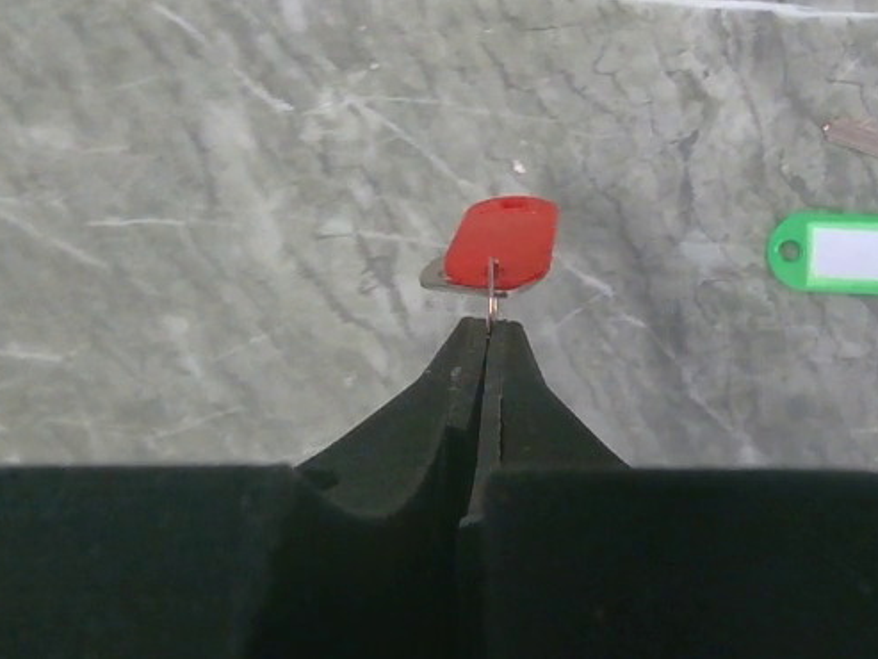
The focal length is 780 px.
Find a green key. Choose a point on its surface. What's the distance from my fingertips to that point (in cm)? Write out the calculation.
Where the fingertips would meet: pixel (487, 336), depth ≈ 14.9 cm
Green key: pixel (836, 252), depth ≈ 21.5 cm
Forward = object depth − fingertip depth = 21.5 − 14.9 = 6.6 cm
Right of the fingertips ≈ 9.4 cm
Down from the fingertips ≈ -1.5 cm
Straight-line distance = √(forward² + right² + down²) = √(6.6² + 9.4² + (-1.5)²) = 11.6 cm
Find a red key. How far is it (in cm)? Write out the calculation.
Position in the image: (506, 232)
Edge pixels: (455, 235), (551, 250)
Span in pixels = √((551 − 455)² + (250 − 235)²) = 97 px
True span ≈ 2.0 cm
Depth = focal length × true span ÷ span in pixels = 780 × 2.0 ÷ 97 = 16.1 cm
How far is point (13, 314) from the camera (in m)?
0.248
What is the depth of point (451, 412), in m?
0.095
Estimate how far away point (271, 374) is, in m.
0.249
